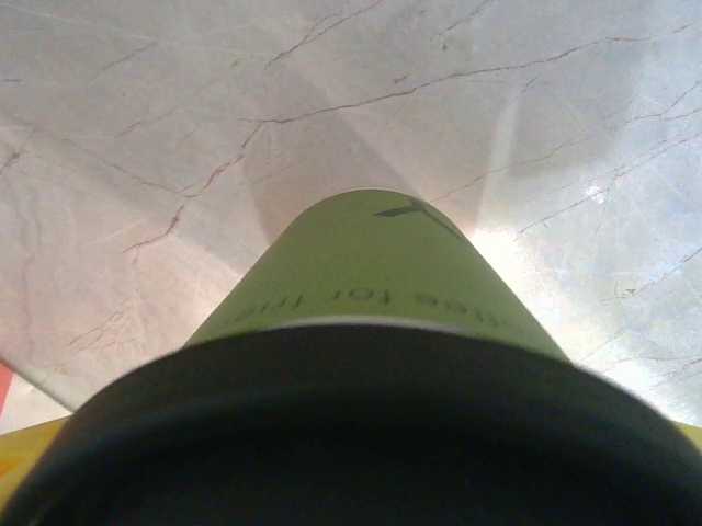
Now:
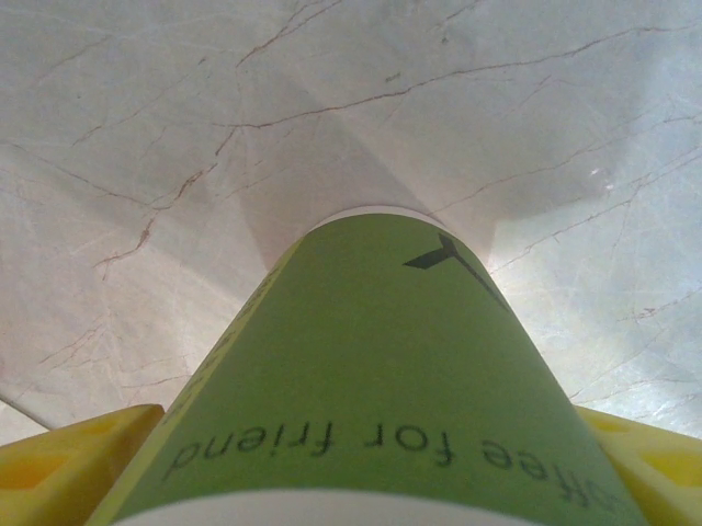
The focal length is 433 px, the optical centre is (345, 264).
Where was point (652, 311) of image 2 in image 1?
[632, 292]
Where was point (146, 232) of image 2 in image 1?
[176, 219]
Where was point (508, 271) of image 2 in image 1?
[502, 253]
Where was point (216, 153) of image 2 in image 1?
[243, 146]
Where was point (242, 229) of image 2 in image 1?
[264, 215]
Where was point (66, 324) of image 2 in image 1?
[95, 307]
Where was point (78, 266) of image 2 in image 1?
[111, 251]
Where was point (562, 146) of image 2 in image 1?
[547, 140]
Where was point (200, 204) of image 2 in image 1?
[226, 192]
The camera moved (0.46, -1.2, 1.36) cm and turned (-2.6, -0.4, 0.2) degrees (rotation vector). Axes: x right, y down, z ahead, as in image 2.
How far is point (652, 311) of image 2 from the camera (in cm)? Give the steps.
In image 1: (632, 292)
Lens distortion: small
Without the rotation = (632, 292) rotated by (2.6, 0.4, -0.2) degrees = (636, 271)
Parallax in y = 271 − 311 = -40 px
Pixels from centre = 271 − 264 = 7 px
Depth = (focal length × move down − pixels from centre × move ahead) / parallax = (433 × (-1.2) − 7 × 1.36) / (-40) = (-519.6 − 9.52) / (-40) = -529.12 / (-40) = 13.2 cm
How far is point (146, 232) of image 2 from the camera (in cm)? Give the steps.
In image 1: (176, 219)
Lens distortion: small
Without the rotation = (176, 219) rotated by (2.6, 0.4, -0.2) degrees = (178, 200)
Parallax in x = 178 − 146 = 32 px
Pixels from centre = 178 − 345 = -167 px
Depth = (focal length × move right − pixels from centre × move ahead) / parallax = (433 × 0.46 − (-167) × 1.36) / 32 = (199.18 − (-227.12)) / 32 = 426.3 / 32 = 13.3 cm
